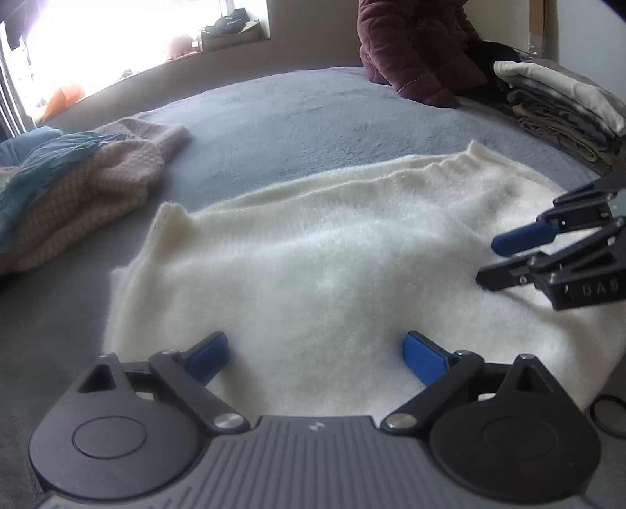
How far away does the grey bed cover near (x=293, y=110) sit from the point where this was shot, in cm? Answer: The grey bed cover near (x=293, y=110) sits about 49.8 cm away.
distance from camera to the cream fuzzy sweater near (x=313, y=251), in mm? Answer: It's about 196 mm away.
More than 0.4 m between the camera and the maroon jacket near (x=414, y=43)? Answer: yes
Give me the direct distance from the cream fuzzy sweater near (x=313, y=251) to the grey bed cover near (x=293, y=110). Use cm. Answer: Estimated: 41.9 cm.
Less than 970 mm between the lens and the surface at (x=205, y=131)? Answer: yes
